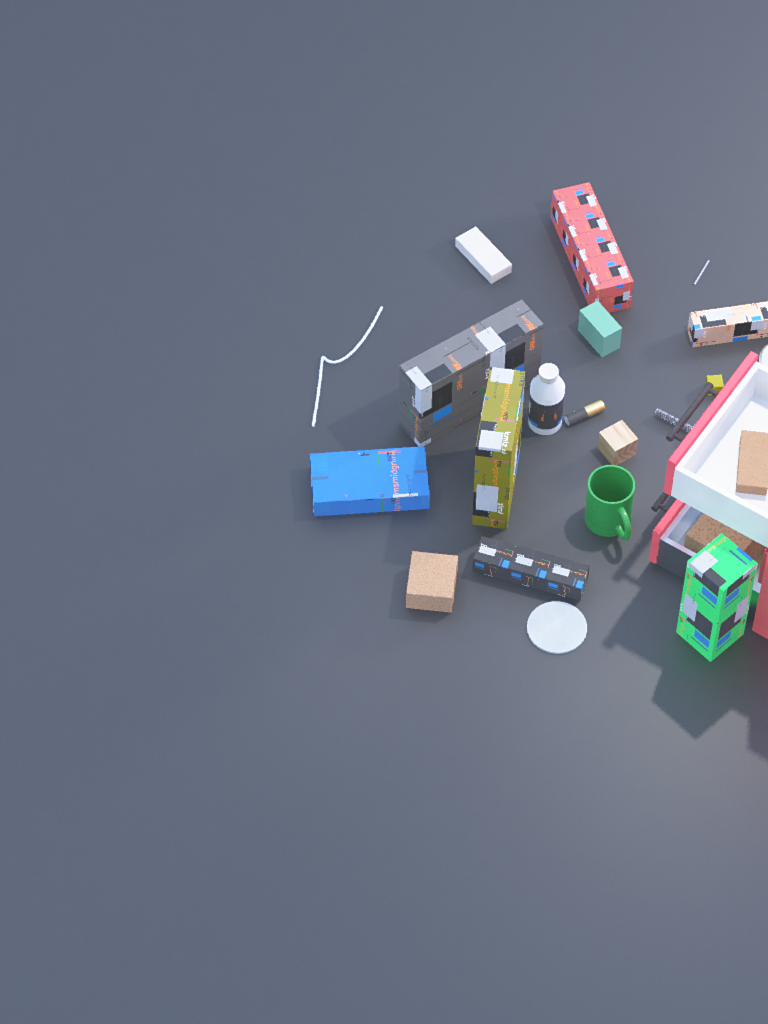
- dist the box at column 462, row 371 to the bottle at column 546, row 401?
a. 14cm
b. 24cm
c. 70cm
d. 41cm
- a
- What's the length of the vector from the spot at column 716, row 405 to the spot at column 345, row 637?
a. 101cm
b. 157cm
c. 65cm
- c
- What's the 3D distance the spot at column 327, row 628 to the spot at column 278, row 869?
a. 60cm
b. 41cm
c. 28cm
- b
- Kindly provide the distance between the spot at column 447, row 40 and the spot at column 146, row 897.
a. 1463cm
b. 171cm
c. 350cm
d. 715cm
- b
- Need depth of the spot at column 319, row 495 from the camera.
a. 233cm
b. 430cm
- b
